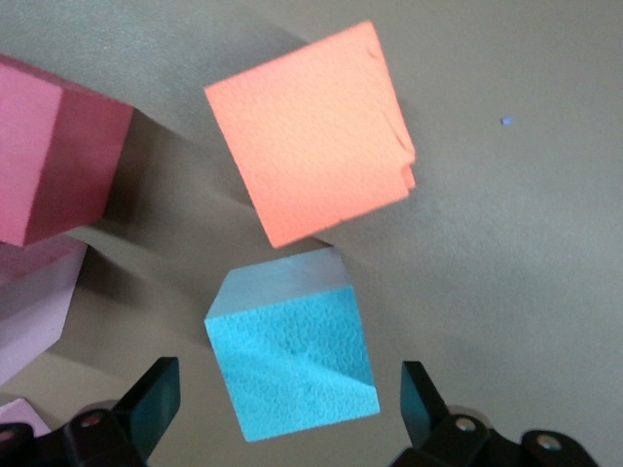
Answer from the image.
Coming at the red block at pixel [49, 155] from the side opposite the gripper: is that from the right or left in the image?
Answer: Left
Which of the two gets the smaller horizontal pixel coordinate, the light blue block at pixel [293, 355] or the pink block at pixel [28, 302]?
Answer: The pink block
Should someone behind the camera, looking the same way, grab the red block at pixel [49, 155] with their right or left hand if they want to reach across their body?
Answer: Right
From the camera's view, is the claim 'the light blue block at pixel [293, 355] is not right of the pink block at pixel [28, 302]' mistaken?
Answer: Yes
